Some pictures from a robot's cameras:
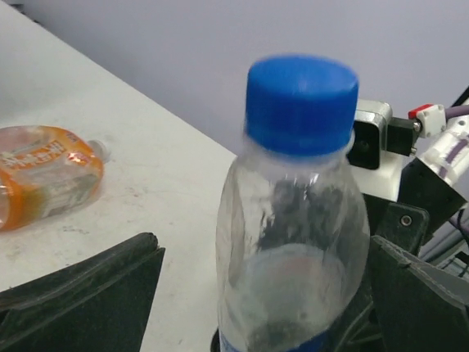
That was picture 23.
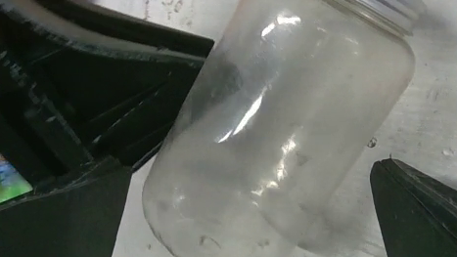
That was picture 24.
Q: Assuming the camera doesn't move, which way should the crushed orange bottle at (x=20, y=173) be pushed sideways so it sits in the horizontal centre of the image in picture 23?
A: Right
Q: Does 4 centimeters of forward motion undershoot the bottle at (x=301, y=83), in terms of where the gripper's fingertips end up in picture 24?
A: No
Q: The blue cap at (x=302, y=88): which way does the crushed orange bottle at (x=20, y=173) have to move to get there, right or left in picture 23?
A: Right
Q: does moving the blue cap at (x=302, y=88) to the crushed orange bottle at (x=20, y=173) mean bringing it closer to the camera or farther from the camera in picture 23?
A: Farther
